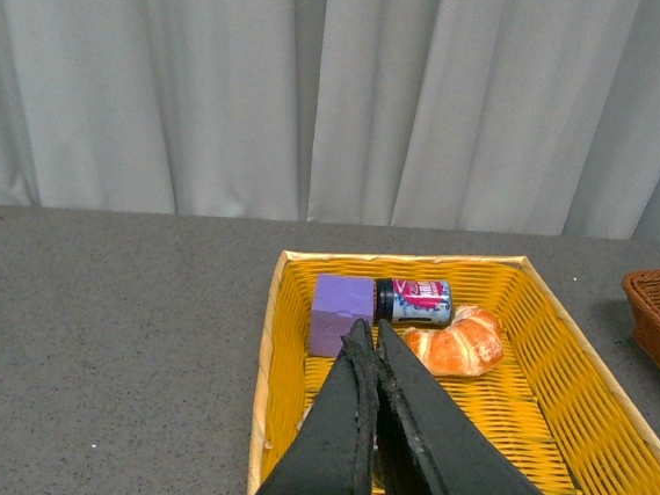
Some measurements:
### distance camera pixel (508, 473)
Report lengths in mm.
The camera is 61 millimetres from pixel (508, 473).

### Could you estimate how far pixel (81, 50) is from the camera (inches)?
Somewhere near 22 inches.

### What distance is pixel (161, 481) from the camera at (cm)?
I'd say 35 centimetres.

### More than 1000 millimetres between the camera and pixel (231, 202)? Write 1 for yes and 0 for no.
0

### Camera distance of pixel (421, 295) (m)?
0.48 metres or so.

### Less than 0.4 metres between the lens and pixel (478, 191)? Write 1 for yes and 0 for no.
0

